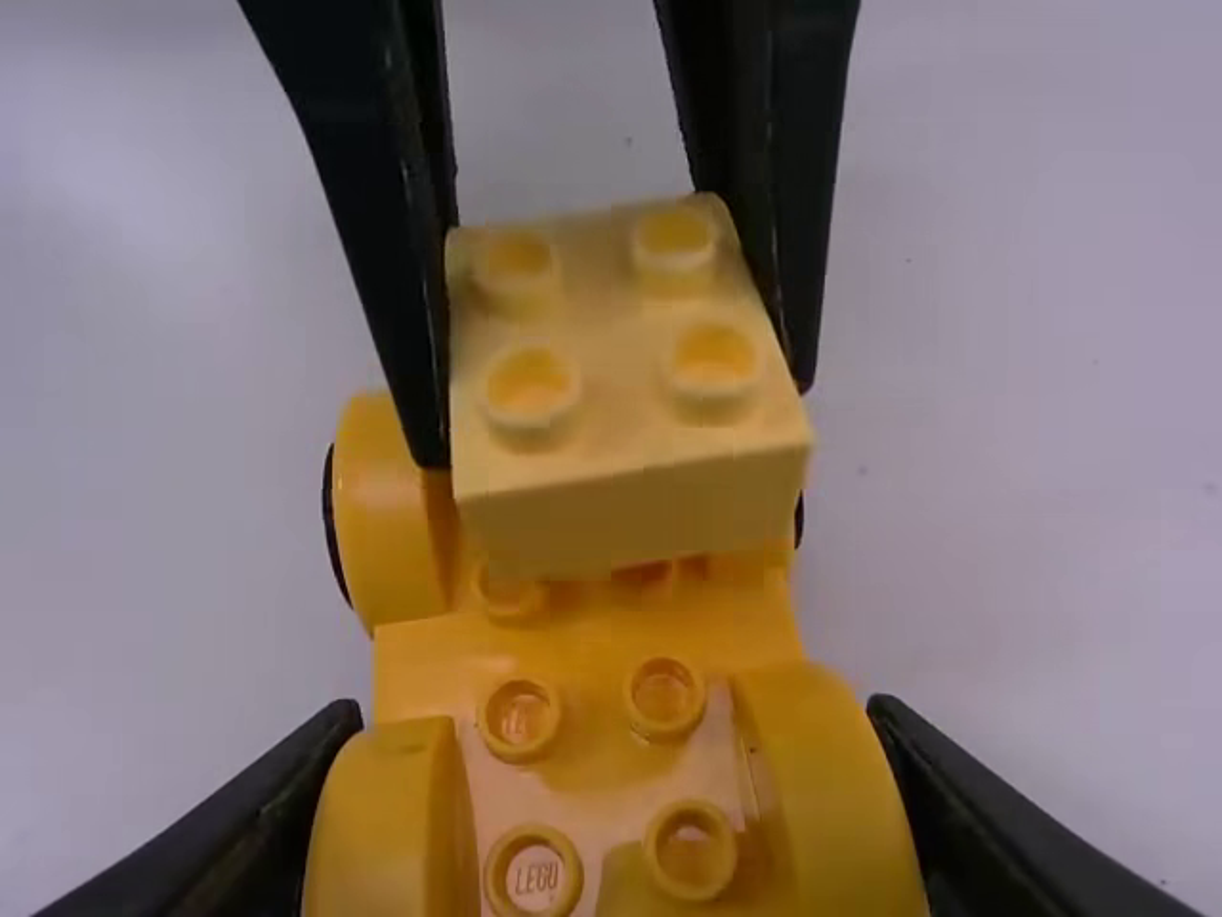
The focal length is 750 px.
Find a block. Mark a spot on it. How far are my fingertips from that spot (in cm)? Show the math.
Where the fingertips would meet: at (618, 742), depth ≈ 9.5 cm
Block: at (631, 428), depth ≈ 7.1 cm
Ahead = object depth − fingertip depth = 7.1 − 9.5 = -2.4 cm
Right of the fingertips ≈ 0.1 cm
Down from the fingertips ≈ -3.8 cm
Distance = √(ahead² + right² + down²) = √((-2.4)² + 0.1² + (-3.8)²) = 4.5 cm
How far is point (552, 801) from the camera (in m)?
0.077
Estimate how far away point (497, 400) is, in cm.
7.1
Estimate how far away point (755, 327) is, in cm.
7.6
